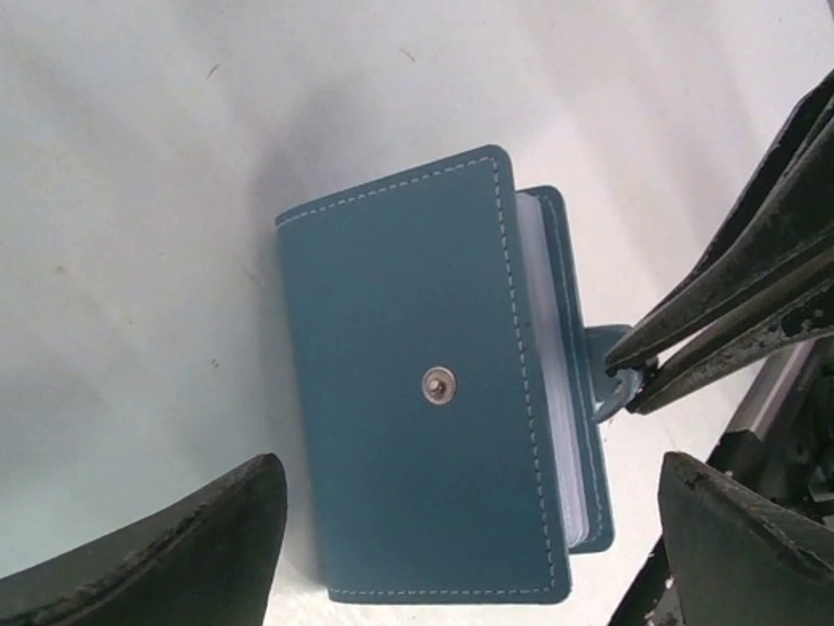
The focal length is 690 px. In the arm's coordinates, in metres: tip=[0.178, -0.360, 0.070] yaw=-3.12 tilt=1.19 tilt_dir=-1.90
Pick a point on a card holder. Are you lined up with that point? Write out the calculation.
Card holder: pixel (429, 402)
Where the gripper would land if lowered straight down: (422, 474)
Error right in the image ~ 0.000 m
Error up in the image ~ 0.017 m
Image right, in the arm's axes = (cos(yaw), sin(yaw)) = (cos(-3.12), sin(-3.12)) = (-1.000, -0.022)
Image up, in the arm's axes = (-sin(yaw), cos(yaw)) = (0.022, -1.000)
Move = error right * image right + error up * image up = 0.000 * (-1.000, -0.022) + 0.017 * (0.022, -1.000) = (0.000, -0.017) m
New position = tip + move = (0.178, -0.360) + (0.000, -0.017) = (0.178, -0.377) m
Length of the move = sqrt(0.000**2 + (-0.017)**2) = 0.017 m
Lined up (within 0.02 m)? 0.017 < 0.02, so yes
